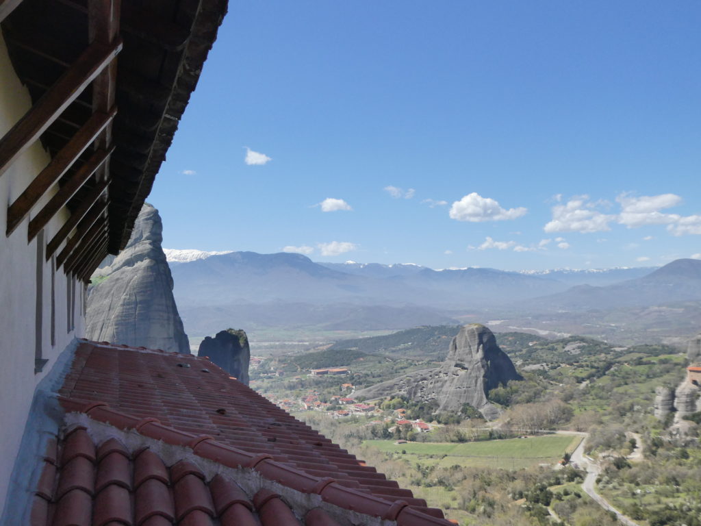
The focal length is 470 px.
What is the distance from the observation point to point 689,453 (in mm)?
46281

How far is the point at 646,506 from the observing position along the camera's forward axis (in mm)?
36281

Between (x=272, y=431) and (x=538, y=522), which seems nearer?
(x=272, y=431)

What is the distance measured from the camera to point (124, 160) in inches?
171

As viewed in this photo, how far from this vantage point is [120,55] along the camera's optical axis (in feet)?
8.67

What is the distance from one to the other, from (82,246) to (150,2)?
21.2 ft

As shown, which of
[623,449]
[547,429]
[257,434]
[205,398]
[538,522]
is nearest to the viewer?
[257,434]

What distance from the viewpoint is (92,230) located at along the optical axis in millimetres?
7152

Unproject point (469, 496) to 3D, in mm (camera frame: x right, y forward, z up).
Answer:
(10945, 43469, -21542)

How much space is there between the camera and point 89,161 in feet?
12.1

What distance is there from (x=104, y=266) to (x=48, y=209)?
6890 cm

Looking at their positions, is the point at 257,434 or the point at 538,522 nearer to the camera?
the point at 257,434

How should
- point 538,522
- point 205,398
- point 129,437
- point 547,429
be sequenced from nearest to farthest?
point 129,437 → point 205,398 → point 538,522 → point 547,429

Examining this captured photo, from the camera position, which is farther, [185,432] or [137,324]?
[137,324]

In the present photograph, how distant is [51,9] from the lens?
92.5 inches

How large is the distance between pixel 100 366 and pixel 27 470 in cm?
482

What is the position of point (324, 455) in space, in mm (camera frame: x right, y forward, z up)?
(-284, 5082, -2069)

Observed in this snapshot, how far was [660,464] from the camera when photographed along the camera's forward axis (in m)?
44.5

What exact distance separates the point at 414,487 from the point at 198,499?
1975 inches

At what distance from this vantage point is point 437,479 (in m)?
49.2

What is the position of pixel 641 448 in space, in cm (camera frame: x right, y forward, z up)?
(3113, 5053, -1991)

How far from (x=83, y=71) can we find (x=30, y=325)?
2.82 meters

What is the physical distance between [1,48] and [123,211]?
399 cm
